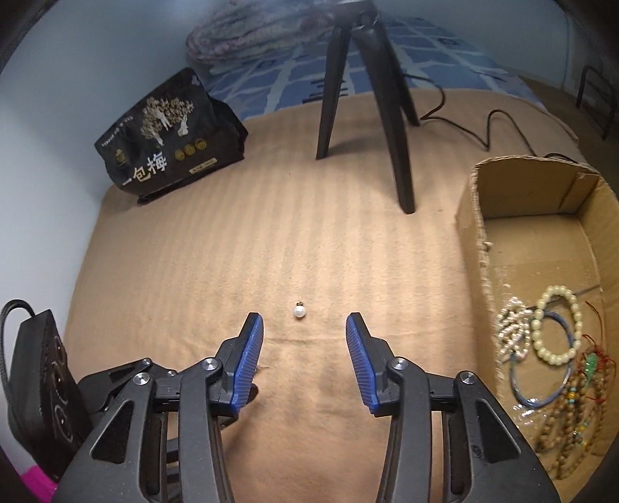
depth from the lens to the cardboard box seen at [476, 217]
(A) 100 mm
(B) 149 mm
(A)
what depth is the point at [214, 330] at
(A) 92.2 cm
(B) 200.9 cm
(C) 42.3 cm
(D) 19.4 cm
(D)
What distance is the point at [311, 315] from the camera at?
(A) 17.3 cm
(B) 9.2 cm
(A)
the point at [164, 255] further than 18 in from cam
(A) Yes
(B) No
(B)
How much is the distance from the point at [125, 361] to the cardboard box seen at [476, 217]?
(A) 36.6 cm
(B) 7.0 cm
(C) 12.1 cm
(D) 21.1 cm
(A)
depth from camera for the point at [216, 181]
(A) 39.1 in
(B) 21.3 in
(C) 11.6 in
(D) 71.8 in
(C)
